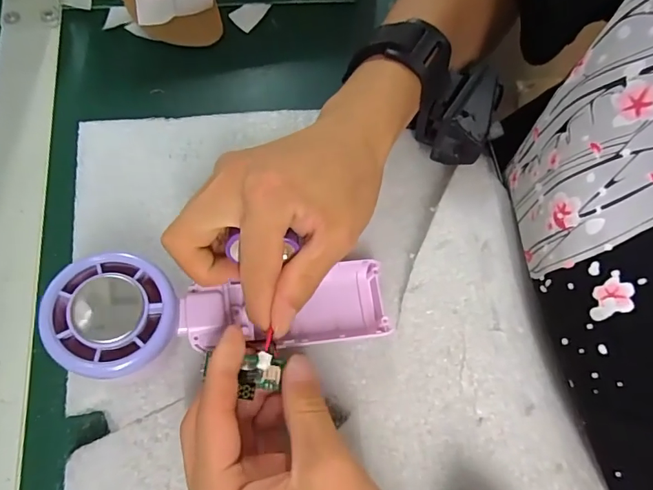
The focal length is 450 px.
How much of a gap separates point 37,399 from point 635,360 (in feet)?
0.972

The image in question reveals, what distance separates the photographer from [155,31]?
32.4 centimetres

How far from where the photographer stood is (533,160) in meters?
0.253

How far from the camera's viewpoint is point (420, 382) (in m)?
0.249

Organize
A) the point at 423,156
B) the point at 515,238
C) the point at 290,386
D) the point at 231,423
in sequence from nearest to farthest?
1. the point at 231,423
2. the point at 290,386
3. the point at 515,238
4. the point at 423,156

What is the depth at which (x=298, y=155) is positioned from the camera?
8.54 inches

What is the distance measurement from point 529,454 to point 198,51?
1.089 feet

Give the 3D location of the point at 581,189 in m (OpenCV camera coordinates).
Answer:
(0.121, -0.026, 0.218)

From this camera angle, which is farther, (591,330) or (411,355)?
(411,355)

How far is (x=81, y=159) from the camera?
0.272 m

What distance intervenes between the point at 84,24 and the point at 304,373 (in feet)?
0.978

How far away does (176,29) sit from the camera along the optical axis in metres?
0.325

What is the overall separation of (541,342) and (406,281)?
0.270ft

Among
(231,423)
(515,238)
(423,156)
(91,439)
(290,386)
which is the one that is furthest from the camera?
(423,156)

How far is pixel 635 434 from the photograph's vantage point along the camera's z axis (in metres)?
0.206

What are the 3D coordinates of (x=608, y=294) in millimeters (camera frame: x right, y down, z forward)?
(130, 23, 212)

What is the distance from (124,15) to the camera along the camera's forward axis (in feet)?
1.069

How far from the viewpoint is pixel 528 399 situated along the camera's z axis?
0.248m

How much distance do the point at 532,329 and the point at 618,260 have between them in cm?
6.7

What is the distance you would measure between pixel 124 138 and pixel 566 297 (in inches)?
10.69

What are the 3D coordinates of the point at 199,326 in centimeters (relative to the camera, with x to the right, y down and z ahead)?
(-6.3, 4.0, 22.0)

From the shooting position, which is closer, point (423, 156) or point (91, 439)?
point (91, 439)

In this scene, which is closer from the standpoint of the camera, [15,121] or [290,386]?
[290,386]
